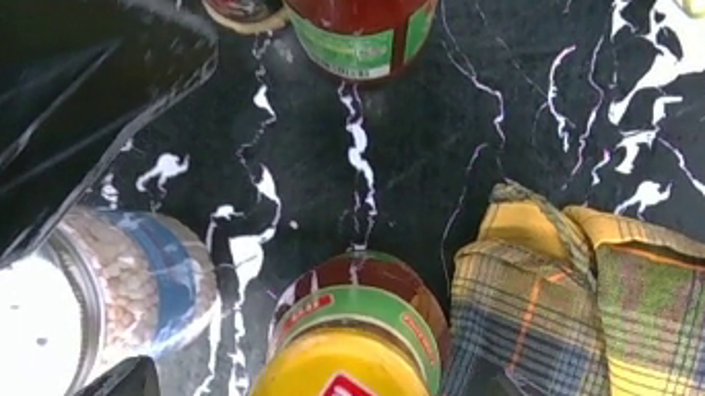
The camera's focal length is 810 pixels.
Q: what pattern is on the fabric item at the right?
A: It has a plaid pattern with yellow, blue, green and orange in it.
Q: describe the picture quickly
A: A downward view of a dark veined surface with a yellow-lidded jar, another red jar with a green label, a clear jar of pale bean-like pieces, a plaid fabric item and a shiny black object at the upper left.
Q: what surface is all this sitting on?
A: a black marble-look surface with white veins
Q: Distance of the point at [685, 380] from the lens in centimetres?
A: It's 26.9 cm away.
Q: In this wrist-cam shot, is the point at [685, 380] on the left or the right side of the fingers?
A: Going by the photo, right.
